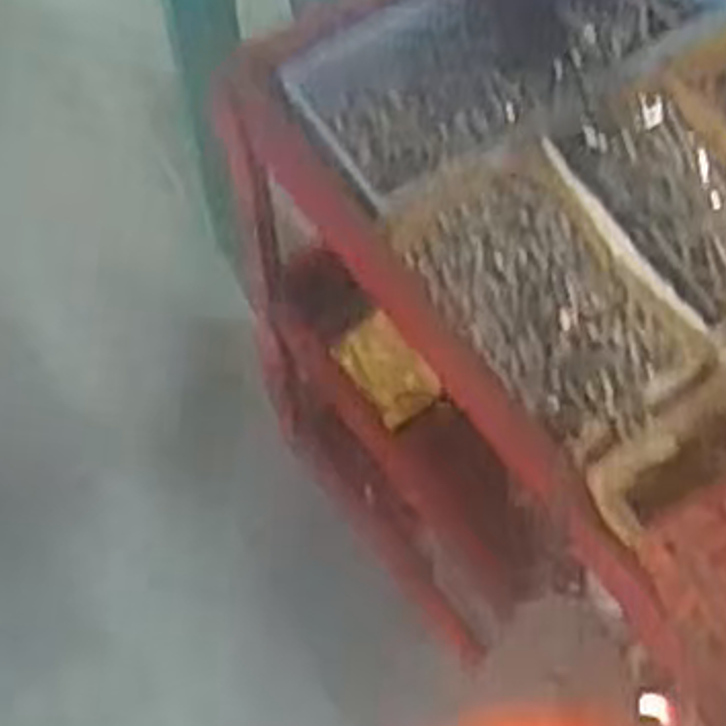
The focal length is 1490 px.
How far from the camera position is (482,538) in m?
1.162

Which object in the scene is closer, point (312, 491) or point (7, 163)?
point (312, 491)

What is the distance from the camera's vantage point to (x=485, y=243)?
942mm

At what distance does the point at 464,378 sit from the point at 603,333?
0.301ft

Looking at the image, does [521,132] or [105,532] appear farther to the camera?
[105,532]

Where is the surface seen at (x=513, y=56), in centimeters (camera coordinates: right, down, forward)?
(10.2, -20.8, 100.6)

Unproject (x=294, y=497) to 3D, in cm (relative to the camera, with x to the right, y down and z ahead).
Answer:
(-6.9, 13.6, 151.7)

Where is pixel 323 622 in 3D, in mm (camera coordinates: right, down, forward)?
(-39, 254, 1465)

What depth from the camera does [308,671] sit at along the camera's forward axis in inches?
57.38

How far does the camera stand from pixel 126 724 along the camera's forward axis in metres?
1.473

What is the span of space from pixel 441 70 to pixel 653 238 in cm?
18.7

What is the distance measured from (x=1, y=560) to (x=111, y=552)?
0.365ft

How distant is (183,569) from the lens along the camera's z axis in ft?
4.957

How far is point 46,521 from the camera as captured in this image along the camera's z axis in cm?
154.2

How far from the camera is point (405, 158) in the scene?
0.989 m

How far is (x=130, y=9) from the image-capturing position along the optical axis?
191.5 cm

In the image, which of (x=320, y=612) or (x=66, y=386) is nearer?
(x=320, y=612)

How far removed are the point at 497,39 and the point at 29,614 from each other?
809 mm

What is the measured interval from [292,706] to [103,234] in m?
0.592

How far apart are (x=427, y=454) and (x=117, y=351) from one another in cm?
57.0

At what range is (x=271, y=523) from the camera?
1509mm

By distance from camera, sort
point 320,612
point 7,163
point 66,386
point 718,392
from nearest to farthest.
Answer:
point 718,392 < point 320,612 < point 66,386 < point 7,163

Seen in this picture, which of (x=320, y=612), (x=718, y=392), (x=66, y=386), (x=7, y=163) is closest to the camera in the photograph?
(x=718, y=392)
